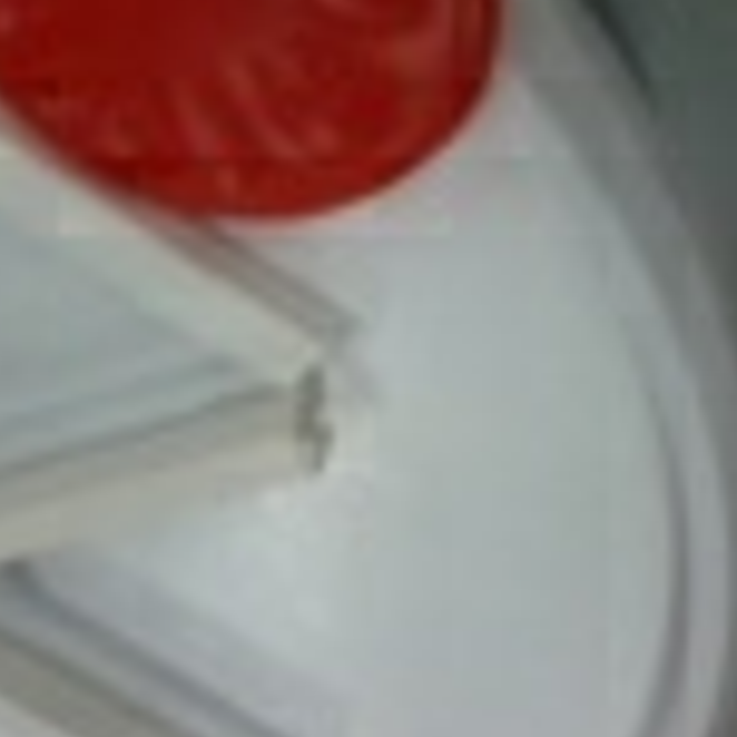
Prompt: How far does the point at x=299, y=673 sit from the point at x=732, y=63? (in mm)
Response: 127

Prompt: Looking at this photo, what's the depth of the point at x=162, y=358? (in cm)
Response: 20.2

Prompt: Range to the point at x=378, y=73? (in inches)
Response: 6.4

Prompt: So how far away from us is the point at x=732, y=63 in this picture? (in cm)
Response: 25.8

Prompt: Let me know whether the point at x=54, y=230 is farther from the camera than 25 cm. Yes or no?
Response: no

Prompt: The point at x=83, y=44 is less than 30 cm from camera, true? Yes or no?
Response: yes

